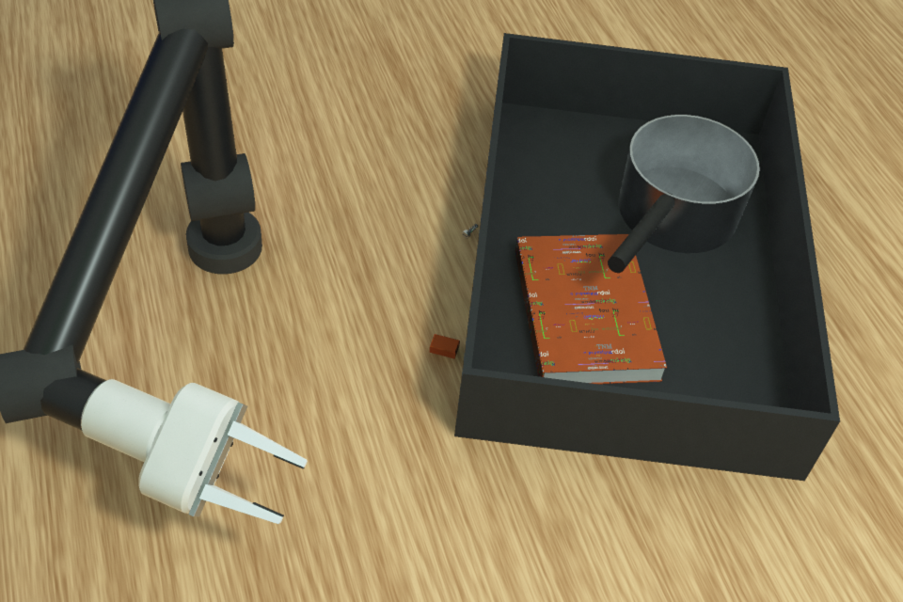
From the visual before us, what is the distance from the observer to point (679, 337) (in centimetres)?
139.0

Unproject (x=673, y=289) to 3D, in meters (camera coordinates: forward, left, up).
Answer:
(1.441, -0.286, 0.015)

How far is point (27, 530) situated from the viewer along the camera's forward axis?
3.817 ft

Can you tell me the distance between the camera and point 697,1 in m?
1.865

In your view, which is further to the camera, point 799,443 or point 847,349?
point 847,349

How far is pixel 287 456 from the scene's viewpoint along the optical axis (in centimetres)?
107.5

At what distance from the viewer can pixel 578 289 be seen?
4.567 ft

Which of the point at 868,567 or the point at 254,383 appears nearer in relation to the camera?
the point at 868,567

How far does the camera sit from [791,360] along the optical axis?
4.425ft

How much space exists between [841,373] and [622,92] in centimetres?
51.5

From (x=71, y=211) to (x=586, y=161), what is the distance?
702 millimetres

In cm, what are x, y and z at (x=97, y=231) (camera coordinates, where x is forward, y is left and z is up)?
(114.7, 36.2, 7.1)

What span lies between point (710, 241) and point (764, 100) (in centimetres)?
26.8

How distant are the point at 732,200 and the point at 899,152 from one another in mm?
394

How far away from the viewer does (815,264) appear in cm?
132.4

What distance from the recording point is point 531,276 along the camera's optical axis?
1401 mm

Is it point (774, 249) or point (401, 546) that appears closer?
point (401, 546)

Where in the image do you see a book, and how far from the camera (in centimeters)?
(587, 311), 136.9 centimeters

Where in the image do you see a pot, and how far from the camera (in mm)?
(687, 173), 1579 mm
